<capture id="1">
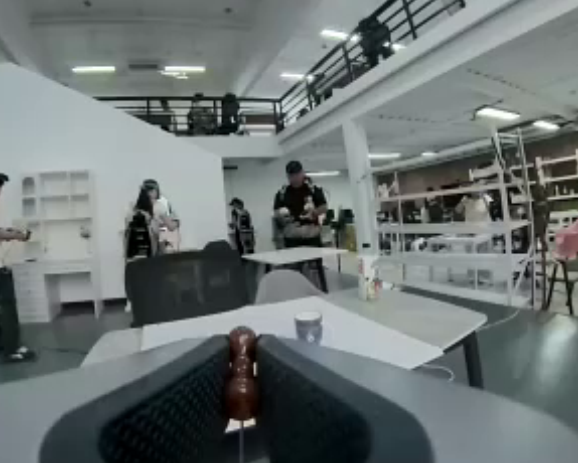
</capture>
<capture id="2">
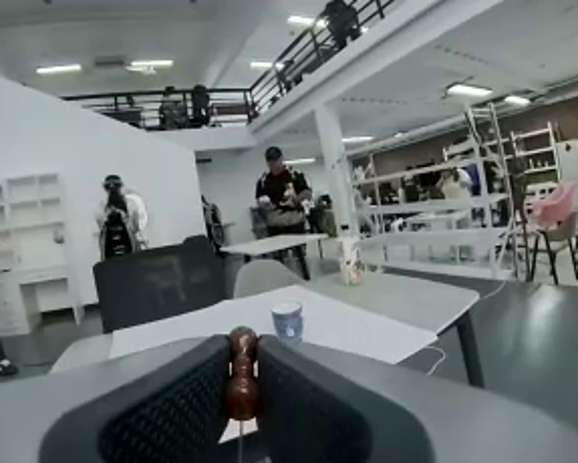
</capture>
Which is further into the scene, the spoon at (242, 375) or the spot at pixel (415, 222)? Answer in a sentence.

The spot at pixel (415, 222) is deeper.

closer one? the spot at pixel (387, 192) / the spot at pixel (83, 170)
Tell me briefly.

Should be the spot at pixel (83, 170).

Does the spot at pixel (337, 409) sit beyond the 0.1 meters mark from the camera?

Nope

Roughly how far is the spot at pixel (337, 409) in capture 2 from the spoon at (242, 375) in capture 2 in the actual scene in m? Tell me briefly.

approx 0.04 meters

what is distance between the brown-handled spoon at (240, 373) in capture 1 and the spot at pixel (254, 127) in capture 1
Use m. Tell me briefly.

6.41 meters

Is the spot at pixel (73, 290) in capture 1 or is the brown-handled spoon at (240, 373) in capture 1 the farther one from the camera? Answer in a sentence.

That would be the spot at pixel (73, 290) in capture 1.

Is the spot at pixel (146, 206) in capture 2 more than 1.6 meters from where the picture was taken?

Yep

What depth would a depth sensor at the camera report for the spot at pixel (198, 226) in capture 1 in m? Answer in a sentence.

It's about 4.09 meters away.

